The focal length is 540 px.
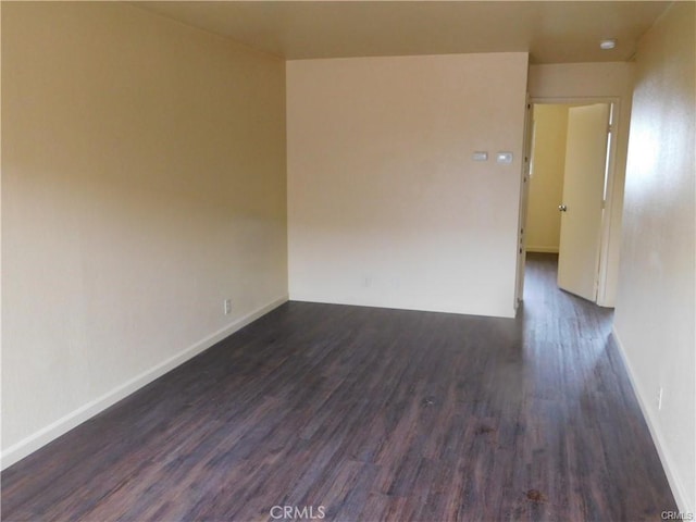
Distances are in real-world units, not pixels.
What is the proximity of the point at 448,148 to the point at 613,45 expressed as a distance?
158cm

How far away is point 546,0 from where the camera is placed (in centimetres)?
324

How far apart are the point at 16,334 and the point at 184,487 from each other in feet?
3.65

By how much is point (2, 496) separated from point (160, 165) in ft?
6.89

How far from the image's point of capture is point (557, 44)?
4441 mm

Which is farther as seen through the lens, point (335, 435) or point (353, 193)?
point (353, 193)

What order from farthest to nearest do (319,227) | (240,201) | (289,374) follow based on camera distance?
(319,227) → (240,201) → (289,374)

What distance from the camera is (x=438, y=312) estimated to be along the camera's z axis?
5.45 metres

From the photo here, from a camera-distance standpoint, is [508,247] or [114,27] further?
[508,247]

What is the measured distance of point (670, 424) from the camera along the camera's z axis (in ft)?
8.52

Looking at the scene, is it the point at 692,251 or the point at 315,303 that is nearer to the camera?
the point at 692,251

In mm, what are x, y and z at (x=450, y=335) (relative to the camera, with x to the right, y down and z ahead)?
(895, 649, 4738)

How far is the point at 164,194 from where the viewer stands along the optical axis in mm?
3697

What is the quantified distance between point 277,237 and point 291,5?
8.40 feet

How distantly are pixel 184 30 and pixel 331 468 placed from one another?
10.0 feet

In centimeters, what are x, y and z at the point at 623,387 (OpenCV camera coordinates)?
(184, 84, 363)

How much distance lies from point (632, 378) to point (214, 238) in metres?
3.20

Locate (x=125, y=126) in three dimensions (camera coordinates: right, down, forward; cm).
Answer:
(-135, -81, 329)

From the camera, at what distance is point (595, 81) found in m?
5.37

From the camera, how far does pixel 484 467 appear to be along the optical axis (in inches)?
105

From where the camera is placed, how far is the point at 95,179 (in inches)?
122

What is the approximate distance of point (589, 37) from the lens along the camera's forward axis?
419 cm

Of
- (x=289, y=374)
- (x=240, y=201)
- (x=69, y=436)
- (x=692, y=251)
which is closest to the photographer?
(x=692, y=251)
